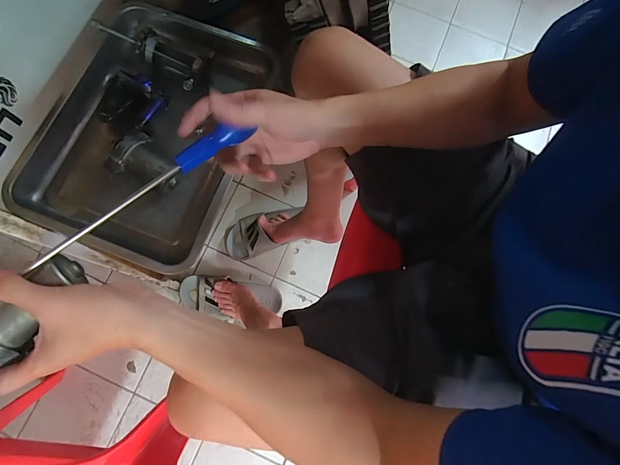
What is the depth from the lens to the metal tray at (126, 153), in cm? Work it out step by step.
Edge pixels: (201, 23), (93, 248)
Physical size across the view ≈ 39.0 cm
Apparent size = sqrt((201 - 93)^2 + (248 - 23)^2) = 250 px
Focal length ≈ 330 px
Distance = focal length * physical size / apparent size = 330 * 39.0 / 250 = 51.5 cm
